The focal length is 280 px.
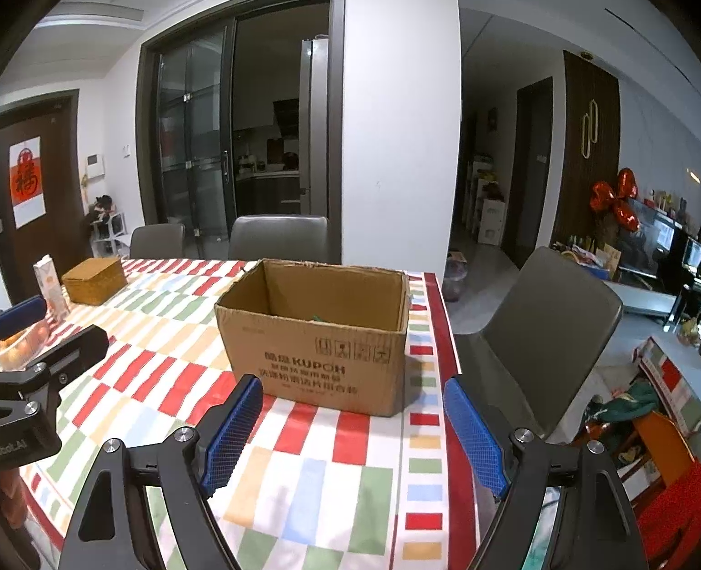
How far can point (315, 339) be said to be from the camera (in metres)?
0.30

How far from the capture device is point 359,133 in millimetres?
1277

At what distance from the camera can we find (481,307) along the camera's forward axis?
2.00 metres

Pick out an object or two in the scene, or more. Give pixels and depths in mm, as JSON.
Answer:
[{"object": "chair", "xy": [545, 332], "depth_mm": 587}]

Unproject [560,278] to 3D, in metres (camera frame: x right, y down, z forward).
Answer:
(0.540, -0.025, 0.573)

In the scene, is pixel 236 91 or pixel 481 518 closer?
pixel 481 518

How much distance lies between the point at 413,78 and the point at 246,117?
3056 mm

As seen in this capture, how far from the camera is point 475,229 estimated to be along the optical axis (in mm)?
3501

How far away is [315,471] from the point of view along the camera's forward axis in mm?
273

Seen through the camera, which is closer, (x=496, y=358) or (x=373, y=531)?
(x=373, y=531)

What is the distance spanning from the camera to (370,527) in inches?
8.26

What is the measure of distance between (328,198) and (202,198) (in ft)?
3.07

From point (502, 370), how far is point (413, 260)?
0.92m

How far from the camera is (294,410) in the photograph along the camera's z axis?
1.172ft

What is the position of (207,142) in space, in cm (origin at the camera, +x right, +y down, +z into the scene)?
(-93.9, -95.2, 150.9)

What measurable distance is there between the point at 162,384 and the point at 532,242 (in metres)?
3.09

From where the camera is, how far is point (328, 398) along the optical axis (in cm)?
34.6
